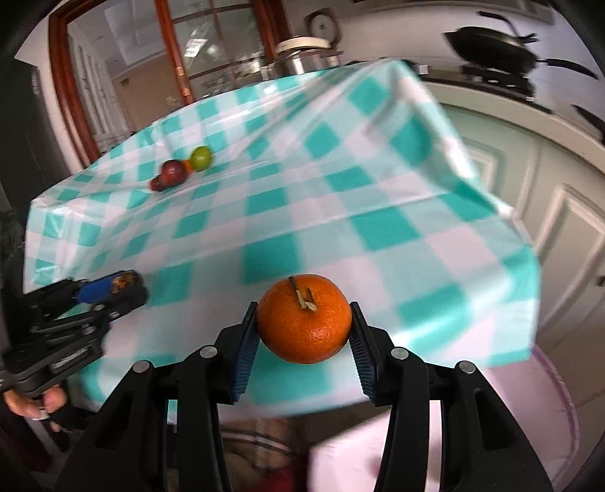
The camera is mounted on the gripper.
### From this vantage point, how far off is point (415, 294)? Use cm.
16.0cm.

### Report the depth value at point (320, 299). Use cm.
10.1cm.

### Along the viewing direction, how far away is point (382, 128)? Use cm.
28.9cm.

